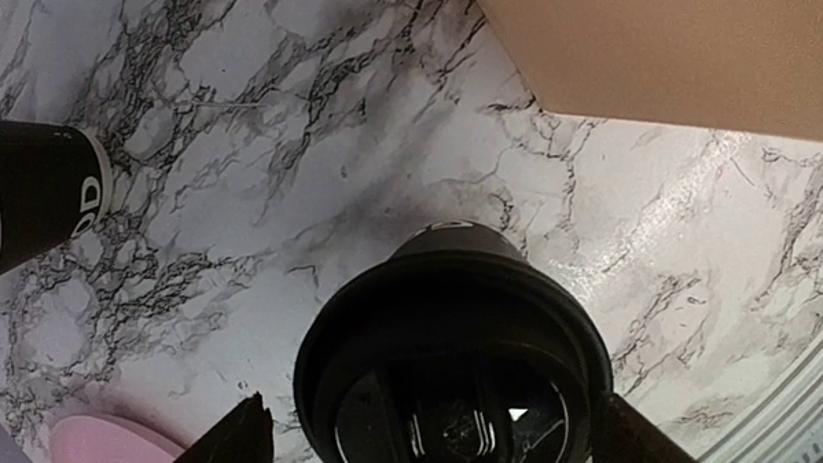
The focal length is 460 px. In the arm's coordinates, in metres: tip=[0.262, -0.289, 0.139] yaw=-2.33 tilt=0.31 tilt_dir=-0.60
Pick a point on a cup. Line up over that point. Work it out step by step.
Cup: pixel (43, 175)
Spot straight below the gripper: (433, 398)
Offset right in the image: about -0.188 m
Offset up in the image: about 0.051 m
Image right, in the arm's axes = (cos(yaw), sin(yaw)) = (cos(-2.33), sin(-2.33)) = (-0.688, -0.725)
Image up, in the arm's axes = (-sin(yaw), cos(yaw)) = (0.725, -0.688)
Move = offset right * image right + offset up * image up = -0.188 * (-0.688, -0.725) + 0.051 * (0.725, -0.688) = (0.166, 0.101) m
Target = tip + move = (0.262, -0.289) + (0.166, 0.101) = (0.428, -0.188) m
Length of the move = sqrt(0.166^2 + 0.101^2) = 0.194 m
Lined up to begin with (within 0.02 m)? 0.194 >= 0.02, so no
